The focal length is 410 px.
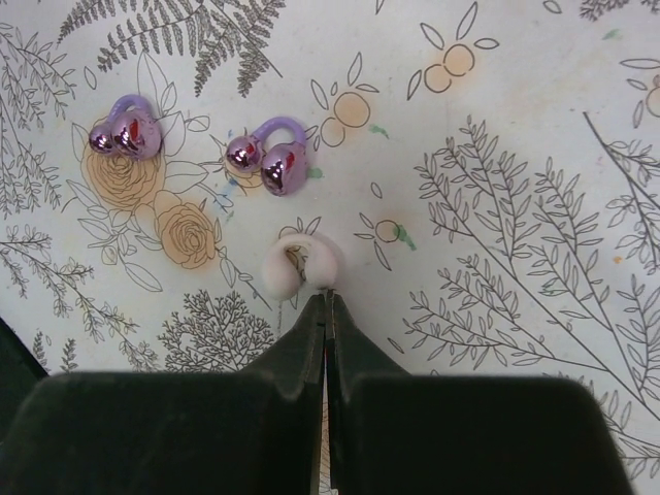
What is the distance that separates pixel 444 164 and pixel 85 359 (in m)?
0.19

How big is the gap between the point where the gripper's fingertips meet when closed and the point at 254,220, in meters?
0.04

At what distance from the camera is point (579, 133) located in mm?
121

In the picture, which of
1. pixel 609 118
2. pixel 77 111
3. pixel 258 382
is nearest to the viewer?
pixel 258 382

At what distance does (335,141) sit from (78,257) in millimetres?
130

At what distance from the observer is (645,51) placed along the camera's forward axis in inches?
4.43

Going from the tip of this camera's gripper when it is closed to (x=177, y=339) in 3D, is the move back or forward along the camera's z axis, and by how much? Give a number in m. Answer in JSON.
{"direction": "forward", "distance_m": 0.027}

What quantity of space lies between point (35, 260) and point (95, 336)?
4.6 cm

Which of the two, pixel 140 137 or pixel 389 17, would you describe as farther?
pixel 140 137

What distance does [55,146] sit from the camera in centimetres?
17.4

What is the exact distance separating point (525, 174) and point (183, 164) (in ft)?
0.41

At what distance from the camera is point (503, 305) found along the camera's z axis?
0.14 meters

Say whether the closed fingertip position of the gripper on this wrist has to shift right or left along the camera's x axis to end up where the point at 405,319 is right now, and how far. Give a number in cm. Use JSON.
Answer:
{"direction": "right", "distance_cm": 2.9}

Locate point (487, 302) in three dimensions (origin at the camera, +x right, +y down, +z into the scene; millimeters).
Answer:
(53, 17, 138)

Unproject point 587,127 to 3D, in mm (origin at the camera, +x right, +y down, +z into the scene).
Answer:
(77, -37, 120)

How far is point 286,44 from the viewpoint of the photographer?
139mm

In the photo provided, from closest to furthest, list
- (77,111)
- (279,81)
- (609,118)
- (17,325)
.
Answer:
(609,118) → (279,81) → (77,111) → (17,325)

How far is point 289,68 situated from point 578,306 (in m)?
0.12

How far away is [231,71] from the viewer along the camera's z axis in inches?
5.76

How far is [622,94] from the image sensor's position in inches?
4.56

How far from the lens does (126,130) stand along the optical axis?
0.14 meters

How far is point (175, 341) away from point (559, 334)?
15.1 centimetres

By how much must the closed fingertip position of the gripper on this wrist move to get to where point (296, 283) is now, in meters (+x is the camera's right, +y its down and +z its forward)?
(-0.011, -0.007, 0.005)

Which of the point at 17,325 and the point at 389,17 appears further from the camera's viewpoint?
the point at 17,325

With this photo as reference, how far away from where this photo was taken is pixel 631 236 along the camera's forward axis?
0.401 ft

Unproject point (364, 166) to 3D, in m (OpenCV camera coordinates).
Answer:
(0.012, -0.030, 0.140)
